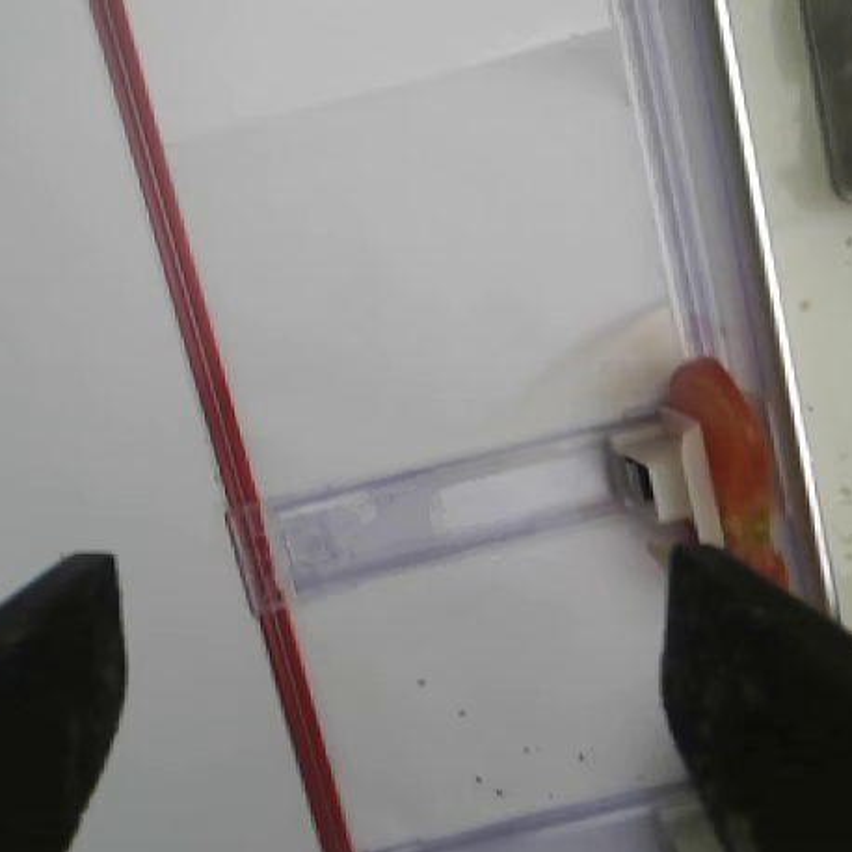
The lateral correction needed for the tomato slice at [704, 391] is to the right.
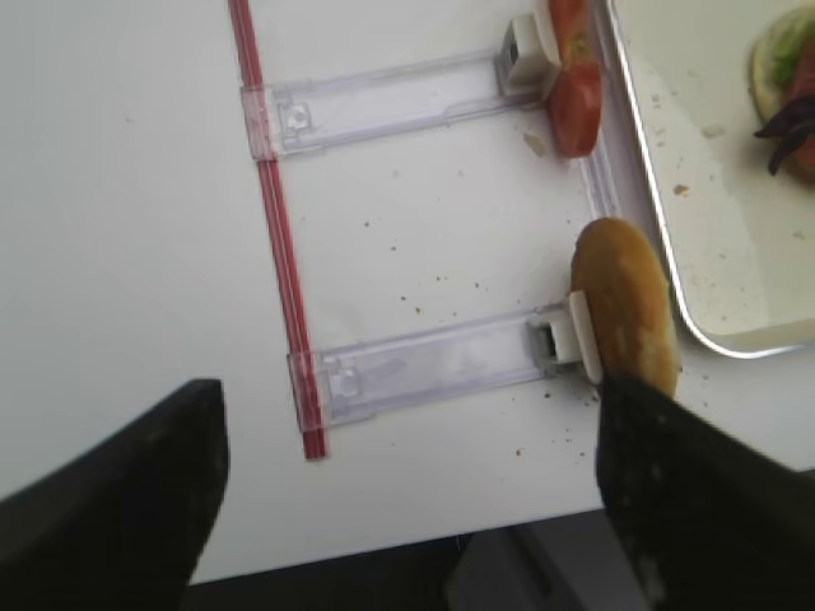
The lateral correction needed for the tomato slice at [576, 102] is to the right.
